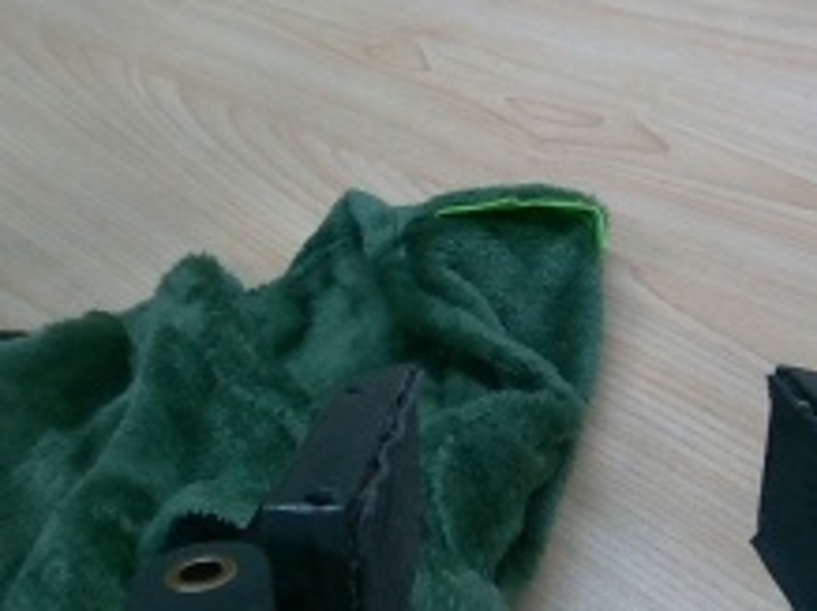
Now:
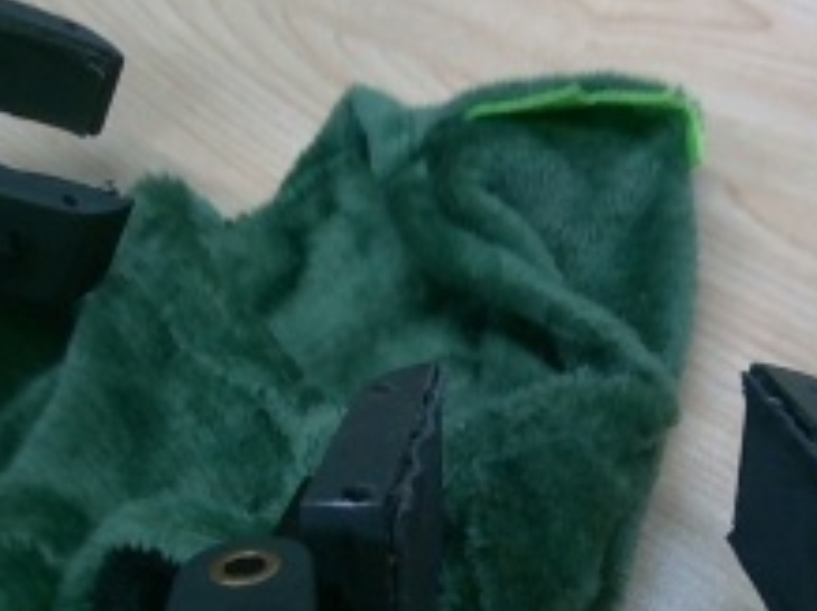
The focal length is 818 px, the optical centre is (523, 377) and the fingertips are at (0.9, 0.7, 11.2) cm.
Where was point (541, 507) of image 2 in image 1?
[483, 472]
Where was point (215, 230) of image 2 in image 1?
[242, 296]
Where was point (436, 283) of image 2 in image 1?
[412, 334]
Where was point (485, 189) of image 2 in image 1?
[448, 266]
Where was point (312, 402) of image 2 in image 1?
[315, 418]
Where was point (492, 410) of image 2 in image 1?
[452, 415]
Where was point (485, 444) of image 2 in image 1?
[447, 436]
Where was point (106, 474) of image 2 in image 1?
[167, 469]
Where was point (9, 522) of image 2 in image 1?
[99, 500]
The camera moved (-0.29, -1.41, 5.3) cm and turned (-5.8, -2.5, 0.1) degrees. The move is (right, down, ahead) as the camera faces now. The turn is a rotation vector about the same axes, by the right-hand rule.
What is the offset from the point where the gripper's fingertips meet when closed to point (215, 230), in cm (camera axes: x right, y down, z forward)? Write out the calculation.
In image 1: (242, 296)
Lens distortion: small
Corrected for the turn = (242, 296) rotated by (5.8, 2.5, -0.1) degrees = (277, 213)
Parallax in x = 277 - 215 = 62 px
Pixels from centre = 277 - 523 = -246 px
Depth = (focal length × move right - pixels from centre × move ahead) / parallax = (818 × (-0.29) - (-246) × 5.3) / 62 = (-237.22 - (-1303.8)) / 62 = 1066.58 / 62 = 17.2 cm
Right of the camera = (x - centre x) × depth / focal length = (215 - 523) × 17.2 / 818 = -6.5 cm
Down from the camera = (y - centre y) × depth / focal length = (230 - 377) × 17.2 / 818 = -3.1 cm
From the fingertips = (right, down, depth) - fingertips = (-6.5, -3.1, 17.2) - (0.9, 0.7, 11.2) = (-7.4, -3.8, 6.0) cm
Between the fingers? no
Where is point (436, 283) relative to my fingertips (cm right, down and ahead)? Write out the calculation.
In image 1: (412, 334)
Lens distortion: small
Corrected for the turn = (412, 334) rotated by (5.8, 2.5, -0.1) degrees = (447, 251)
Parallax in y = 251 - 283 = -32 px
Pixels from centre = 251 - 377 = -126 px
Depth = (focal length × move down - pixels from centre × move ahead) / parallax = (818 × (-1.41) - (-126) × 5.3) / (-32) = (-1153.38 - (-667.8)) / (-32) = -485.58 / (-32) = 15.2 cm
Right of the camera = (x - centre x) × depth / focal length = (436 - 523) × 15.2 / 818 = -1.6 cm
Down from the camera = (y - centre y) × depth / focal length = (283 - 377) × 15.2 / 818 = -1.7 cm
From the fingertips = (right, down, depth) - fingertips = (-1.6, -1.7, 15.2) - (0.9, 0.7, 11.2) = (-2.5, -2.4, 4.0) cm
Between the fingers? no
